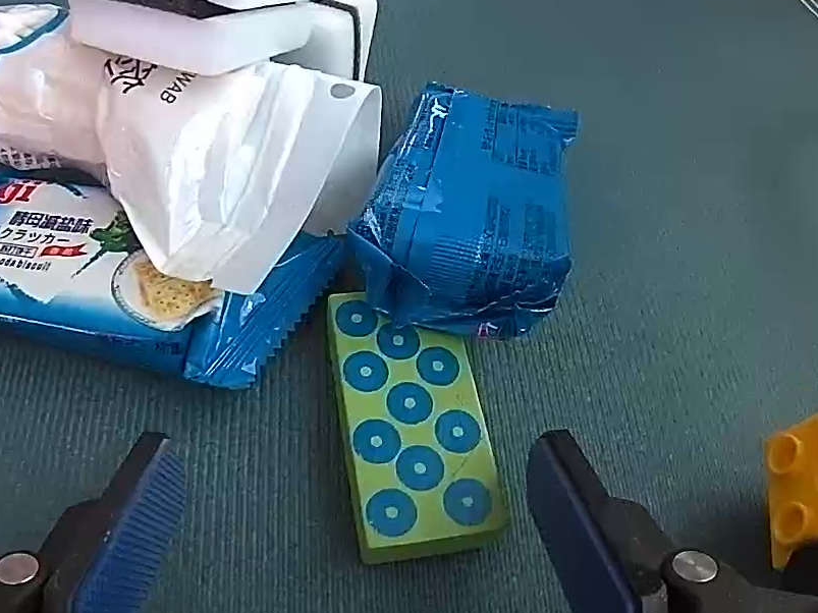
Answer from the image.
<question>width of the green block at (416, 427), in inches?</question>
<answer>1.2 inches</answer>
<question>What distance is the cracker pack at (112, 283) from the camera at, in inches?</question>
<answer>5.3 inches</answer>
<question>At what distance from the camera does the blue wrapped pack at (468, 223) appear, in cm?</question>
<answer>13.6 centimeters</answer>
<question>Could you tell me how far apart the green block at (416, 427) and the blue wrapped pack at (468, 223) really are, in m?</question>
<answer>0.045 meters</answer>
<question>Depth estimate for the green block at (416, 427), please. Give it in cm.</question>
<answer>12.8 centimeters</answer>
